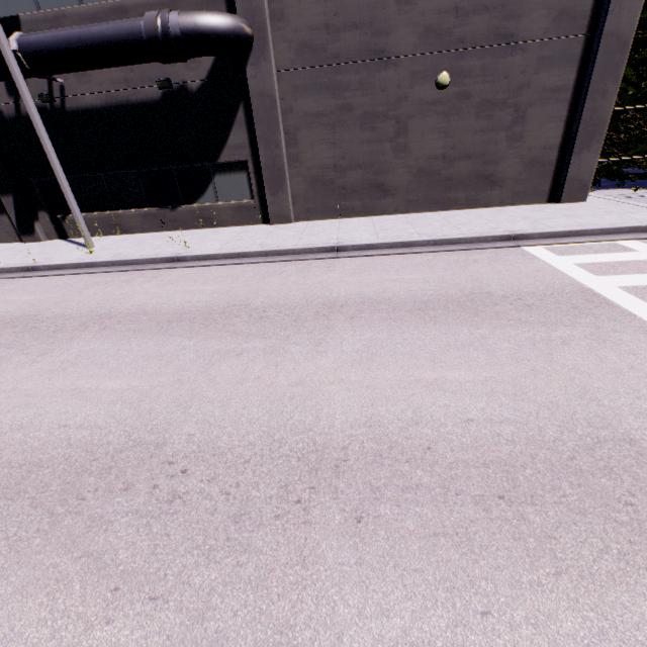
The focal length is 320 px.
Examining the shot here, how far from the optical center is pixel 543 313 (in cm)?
563

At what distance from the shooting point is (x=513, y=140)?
37.3ft

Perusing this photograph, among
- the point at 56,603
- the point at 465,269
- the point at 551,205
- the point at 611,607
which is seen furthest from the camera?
the point at 551,205

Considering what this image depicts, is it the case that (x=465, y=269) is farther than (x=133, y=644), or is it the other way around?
(x=465, y=269)

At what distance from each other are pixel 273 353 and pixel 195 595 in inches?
127

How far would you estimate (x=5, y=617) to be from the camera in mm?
2404

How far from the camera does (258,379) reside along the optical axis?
15.3ft

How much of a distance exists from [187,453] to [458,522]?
9.20ft

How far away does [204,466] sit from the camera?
343 centimetres

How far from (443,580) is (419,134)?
1276 cm

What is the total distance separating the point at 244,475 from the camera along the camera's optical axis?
329 cm

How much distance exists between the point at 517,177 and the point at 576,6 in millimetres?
4687

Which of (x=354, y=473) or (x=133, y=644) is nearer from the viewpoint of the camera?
(x=133, y=644)

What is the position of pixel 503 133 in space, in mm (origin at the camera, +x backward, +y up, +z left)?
(-11312, 6628, -6310)

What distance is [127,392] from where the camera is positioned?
466cm

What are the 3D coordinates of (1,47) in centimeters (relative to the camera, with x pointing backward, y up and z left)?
(-929, 794, 925)

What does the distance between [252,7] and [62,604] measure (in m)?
14.0

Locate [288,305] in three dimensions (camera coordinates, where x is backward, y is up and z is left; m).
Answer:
(-6.80, 0.37, 0.73)

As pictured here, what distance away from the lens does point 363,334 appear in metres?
5.54

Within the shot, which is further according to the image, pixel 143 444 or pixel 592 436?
pixel 143 444

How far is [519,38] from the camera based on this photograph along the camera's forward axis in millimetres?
10094

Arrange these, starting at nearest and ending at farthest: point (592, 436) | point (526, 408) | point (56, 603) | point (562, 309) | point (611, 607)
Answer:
point (611, 607) → point (56, 603) → point (592, 436) → point (526, 408) → point (562, 309)

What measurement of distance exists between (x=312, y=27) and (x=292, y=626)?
14014 mm
